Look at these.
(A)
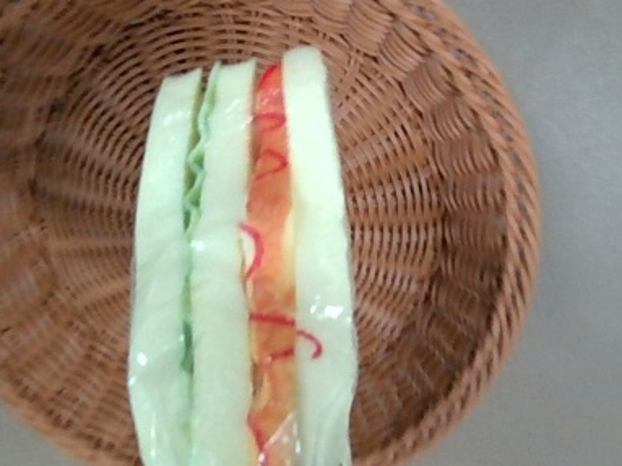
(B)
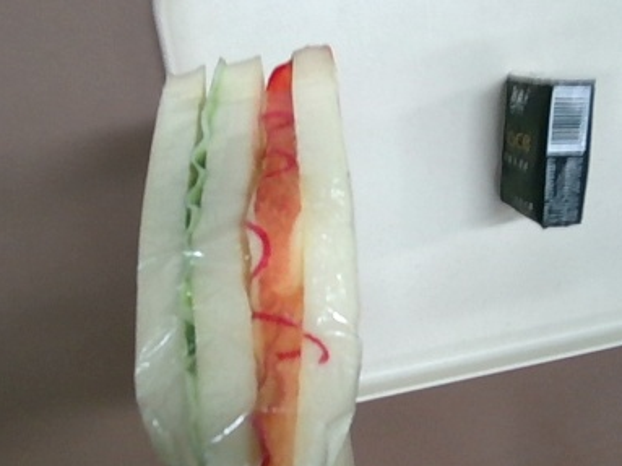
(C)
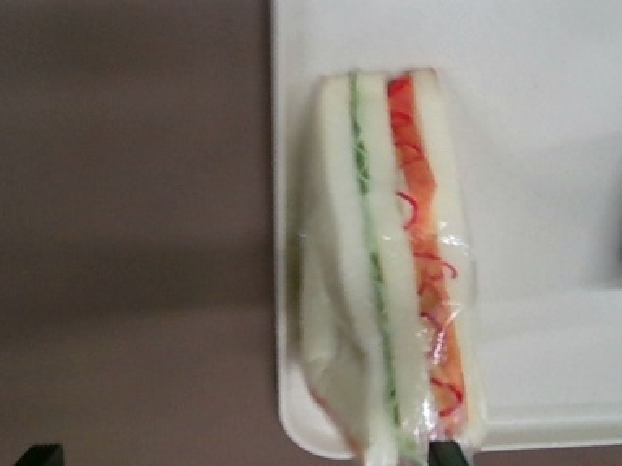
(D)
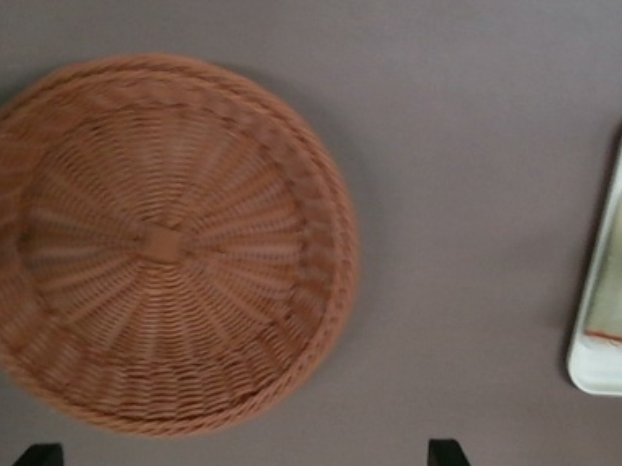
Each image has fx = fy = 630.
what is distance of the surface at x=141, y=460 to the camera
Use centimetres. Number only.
58.2

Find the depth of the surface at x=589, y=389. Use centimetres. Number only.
58.1

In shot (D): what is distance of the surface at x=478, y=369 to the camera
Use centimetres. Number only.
57.7

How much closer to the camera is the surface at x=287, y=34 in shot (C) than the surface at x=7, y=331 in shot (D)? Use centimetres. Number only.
23.7

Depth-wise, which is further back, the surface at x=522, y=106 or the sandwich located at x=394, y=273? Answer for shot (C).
surface at x=522, y=106

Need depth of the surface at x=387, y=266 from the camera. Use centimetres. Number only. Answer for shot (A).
34.0

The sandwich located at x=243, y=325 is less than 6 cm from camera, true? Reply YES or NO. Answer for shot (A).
NO

